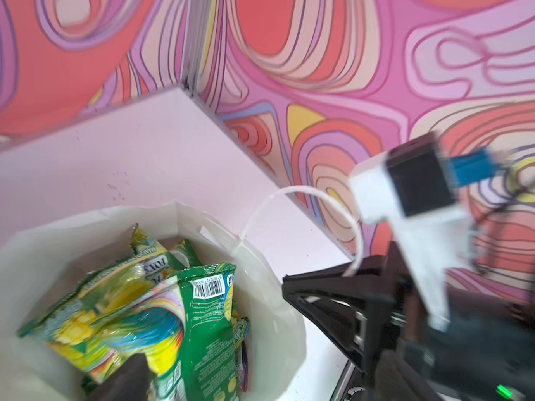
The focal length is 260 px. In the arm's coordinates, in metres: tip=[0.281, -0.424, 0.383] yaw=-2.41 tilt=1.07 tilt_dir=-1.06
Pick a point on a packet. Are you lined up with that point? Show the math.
Packet: at (192, 394)
Where the gripper would land if lowered vertically: (187, 387)
Error right in the image ≈ 0.006 m
Error up in the image ≈ -0.005 m
Image right, in the arm's axes = (cos(yaw), sin(yaw)) = (cos(-2.41), sin(-2.41)) = (-0.744, -0.668)
Image up, in the arm's axes = (-sin(yaw), cos(yaw)) = (0.668, -0.744)
Move = error right × image right + error up × image up = 0.006 × (-0.744, -0.668) + (-0.005) × (0.668, -0.744) = (-0.008, 0.000) m
Goal = tip + move = (0.281, -0.424) + (-0.008, 0.000) = (0.273, -0.424) m
Distance to move = √((-0.008)² + 0.000²) = 0.008 m
Lined up (within 0.02 m)? 0.008 < 0.02, so yes
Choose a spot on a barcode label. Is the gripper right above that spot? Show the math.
Barcode label: at (208, 286)
Where the gripper would land if lowered vertically: (187, 387)
Error right in the image ≈ 0.007 m
Error up in the image ≈ 0.076 m
Image right, in the arm's axes = (cos(yaw), sin(yaw)) = (cos(-2.41), sin(-2.41)) = (-0.744, -0.668)
Image up, in the arm's axes = (-sin(yaw), cos(yaw)) = (0.668, -0.744)
Move = error right × image right + error up × image up = 0.007 × (-0.744, -0.668) + 0.076 × (0.668, -0.744) = (0.046, -0.061) m
Goal = tip + move = (0.281, -0.424) + (0.046, -0.061) = (0.327, -0.485) m
Distance to move = √(0.046² + (-0.061)²) = 0.076 m
Lined up (within 0.02 m)? 0.076 ≥ 0.02, so no
